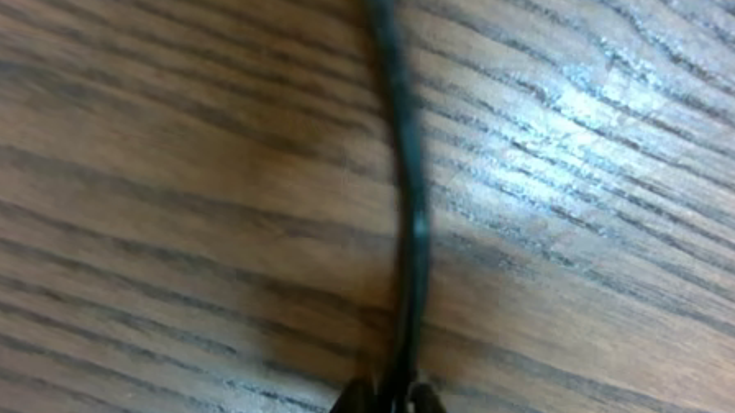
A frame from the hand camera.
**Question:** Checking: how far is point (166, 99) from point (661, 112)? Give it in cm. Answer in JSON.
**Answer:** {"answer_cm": 8.0}

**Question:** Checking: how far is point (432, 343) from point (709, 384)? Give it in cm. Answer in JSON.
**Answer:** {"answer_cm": 5.3}

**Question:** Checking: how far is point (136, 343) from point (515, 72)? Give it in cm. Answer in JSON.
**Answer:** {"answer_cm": 8.1}

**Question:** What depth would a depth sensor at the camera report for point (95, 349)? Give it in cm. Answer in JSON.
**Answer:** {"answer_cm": 9.9}

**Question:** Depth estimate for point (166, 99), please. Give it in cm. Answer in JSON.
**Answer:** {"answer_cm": 8.7}

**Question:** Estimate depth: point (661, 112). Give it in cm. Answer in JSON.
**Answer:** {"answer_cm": 8.4}

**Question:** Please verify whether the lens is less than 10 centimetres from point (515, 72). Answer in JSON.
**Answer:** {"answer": true}

